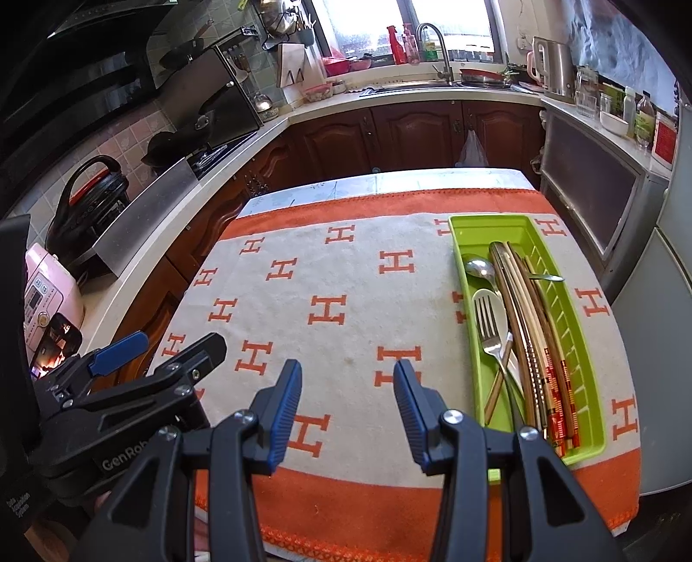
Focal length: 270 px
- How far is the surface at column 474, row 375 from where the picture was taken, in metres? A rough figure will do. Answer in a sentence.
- The distance between the lens and the surface at column 474, row 375 is 0.21 m.
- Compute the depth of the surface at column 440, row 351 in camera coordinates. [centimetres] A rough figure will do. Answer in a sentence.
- From where the picture was taken, the surface at column 440, row 351 is about 26 cm away.
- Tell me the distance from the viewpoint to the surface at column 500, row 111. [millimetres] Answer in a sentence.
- Along the camera's viewing axis, the surface at column 500, row 111 is 717 mm out.
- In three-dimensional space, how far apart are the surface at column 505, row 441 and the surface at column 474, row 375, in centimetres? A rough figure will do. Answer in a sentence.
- The direct distance between the surface at column 505, row 441 and the surface at column 474, row 375 works out to 16 cm.
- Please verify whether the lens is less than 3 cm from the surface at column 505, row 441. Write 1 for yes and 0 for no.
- 0
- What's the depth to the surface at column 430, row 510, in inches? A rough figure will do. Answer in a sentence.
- From the lens, the surface at column 430, row 510 is about 6 in away.
